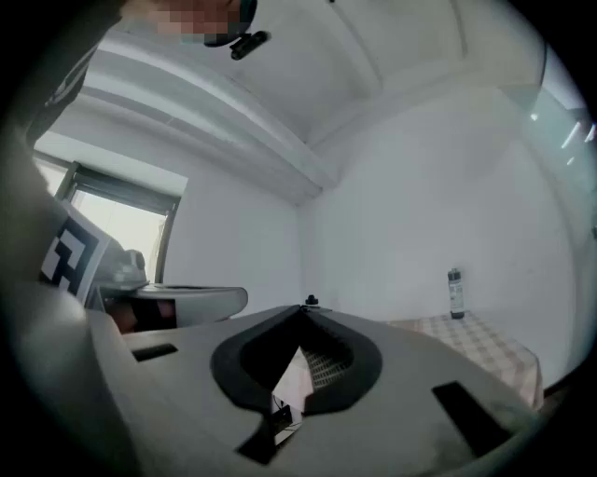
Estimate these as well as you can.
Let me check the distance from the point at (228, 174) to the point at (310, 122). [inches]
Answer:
approximately 67.0 in
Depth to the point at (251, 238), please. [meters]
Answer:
approximately 0.996 m
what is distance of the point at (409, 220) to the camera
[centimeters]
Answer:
approximately 76.7 cm
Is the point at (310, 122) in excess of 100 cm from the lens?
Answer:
yep
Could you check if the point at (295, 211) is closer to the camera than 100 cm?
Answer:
nope
